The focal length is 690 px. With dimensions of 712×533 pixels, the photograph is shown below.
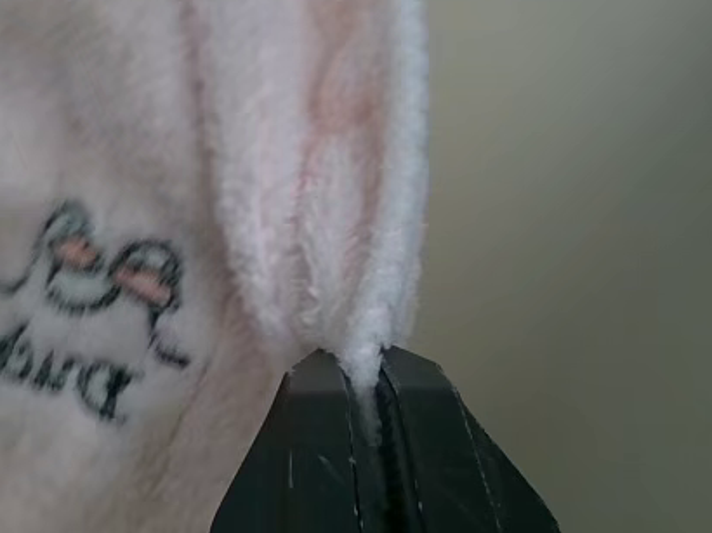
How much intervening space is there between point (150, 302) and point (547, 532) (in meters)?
0.08

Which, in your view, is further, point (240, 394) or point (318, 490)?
point (240, 394)

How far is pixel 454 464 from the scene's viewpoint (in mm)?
68

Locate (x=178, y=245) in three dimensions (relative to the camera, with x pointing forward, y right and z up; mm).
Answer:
(118, -31, 4)

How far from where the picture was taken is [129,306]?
11.8 cm

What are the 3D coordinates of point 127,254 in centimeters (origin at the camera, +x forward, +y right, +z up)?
(12.1, -4.1, 0.2)

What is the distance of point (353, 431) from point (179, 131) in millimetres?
69

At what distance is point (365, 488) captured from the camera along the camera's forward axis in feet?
0.23

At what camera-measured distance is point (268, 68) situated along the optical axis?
11.1 cm

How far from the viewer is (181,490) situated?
101mm

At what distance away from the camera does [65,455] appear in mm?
111

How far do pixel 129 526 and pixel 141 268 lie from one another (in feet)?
0.14

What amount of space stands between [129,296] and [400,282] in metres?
0.05

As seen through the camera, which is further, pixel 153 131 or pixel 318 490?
pixel 153 131

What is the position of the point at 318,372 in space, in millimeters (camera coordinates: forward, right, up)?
(83, -5, -13)

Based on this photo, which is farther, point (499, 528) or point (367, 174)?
point (367, 174)

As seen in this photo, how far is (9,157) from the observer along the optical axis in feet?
0.44

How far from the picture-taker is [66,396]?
0.12 meters

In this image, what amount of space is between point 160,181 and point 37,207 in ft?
0.10

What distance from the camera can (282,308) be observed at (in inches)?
3.97
